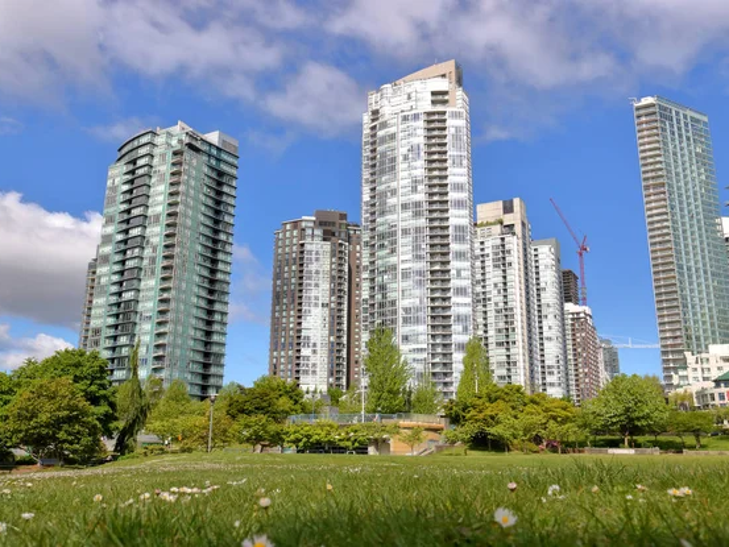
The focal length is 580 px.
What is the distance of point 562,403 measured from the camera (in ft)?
259

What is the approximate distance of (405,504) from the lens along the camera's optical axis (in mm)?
4500

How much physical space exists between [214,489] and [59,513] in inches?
72.7

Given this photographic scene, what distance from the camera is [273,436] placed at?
206 ft

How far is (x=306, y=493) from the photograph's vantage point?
6214mm

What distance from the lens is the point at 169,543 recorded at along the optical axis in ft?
10.4

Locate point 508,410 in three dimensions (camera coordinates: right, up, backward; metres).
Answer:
(17.67, -16.92, -71.02)

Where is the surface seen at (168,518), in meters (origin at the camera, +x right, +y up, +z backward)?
(-1.32, -1.65, -3.93)

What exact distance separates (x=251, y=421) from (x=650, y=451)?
44791 mm

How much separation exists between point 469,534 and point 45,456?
61451mm

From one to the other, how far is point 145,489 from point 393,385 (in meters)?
71.0

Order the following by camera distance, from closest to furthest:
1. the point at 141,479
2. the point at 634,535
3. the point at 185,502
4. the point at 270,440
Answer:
1. the point at 634,535
2. the point at 185,502
3. the point at 141,479
4. the point at 270,440

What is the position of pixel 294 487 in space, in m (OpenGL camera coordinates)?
(-0.90, -2.76, -7.51)

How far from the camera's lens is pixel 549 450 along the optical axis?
74087 millimetres

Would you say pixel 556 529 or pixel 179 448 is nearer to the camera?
pixel 556 529

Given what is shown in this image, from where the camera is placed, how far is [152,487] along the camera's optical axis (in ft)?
28.0

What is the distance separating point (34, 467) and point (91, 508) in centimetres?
5444

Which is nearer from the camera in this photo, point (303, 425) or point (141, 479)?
point (141, 479)

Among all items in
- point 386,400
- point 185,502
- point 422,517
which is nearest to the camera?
point 422,517

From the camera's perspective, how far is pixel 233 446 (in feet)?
245

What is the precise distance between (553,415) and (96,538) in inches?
3005

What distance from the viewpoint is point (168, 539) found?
3.26 metres

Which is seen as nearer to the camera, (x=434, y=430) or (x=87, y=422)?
(x=87, y=422)
